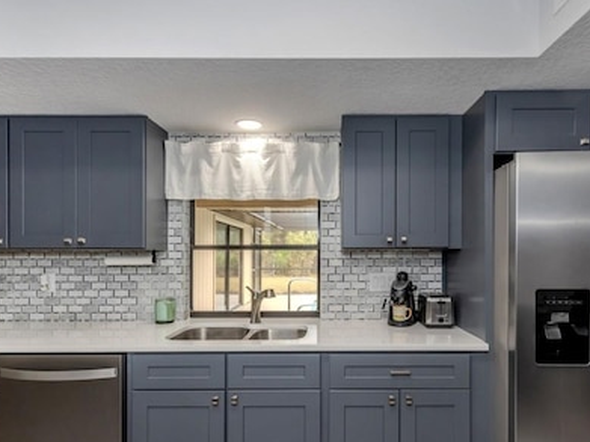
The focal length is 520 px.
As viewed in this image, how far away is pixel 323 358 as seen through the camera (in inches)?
102

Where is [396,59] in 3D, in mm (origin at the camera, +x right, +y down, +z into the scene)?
(426, -675, 2283)

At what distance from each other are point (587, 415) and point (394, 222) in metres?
1.38

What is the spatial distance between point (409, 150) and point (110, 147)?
1744 mm

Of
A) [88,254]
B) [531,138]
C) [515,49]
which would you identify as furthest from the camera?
[88,254]

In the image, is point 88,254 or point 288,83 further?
point 88,254

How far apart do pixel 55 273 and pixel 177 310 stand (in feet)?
2.72

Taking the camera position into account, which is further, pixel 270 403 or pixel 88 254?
pixel 88 254

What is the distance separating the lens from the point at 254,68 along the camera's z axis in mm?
2368

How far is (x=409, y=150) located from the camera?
3.10m

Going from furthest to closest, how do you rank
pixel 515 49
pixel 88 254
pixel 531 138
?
pixel 88 254
pixel 531 138
pixel 515 49

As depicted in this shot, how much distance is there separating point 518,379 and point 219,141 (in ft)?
7.41

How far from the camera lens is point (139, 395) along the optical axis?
256 cm

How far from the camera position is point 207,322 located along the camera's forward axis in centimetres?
343

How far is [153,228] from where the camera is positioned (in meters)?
3.22

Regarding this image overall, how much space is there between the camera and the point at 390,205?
309 cm

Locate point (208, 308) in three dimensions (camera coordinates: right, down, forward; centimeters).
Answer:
(-60, 61, 359)

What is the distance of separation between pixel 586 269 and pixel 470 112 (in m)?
1.10

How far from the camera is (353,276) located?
11.2 ft

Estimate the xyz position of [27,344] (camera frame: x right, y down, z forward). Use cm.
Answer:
(-134, 62, 257)

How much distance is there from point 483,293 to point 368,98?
1168 mm

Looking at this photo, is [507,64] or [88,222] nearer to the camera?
[507,64]

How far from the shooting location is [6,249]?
10.8 feet
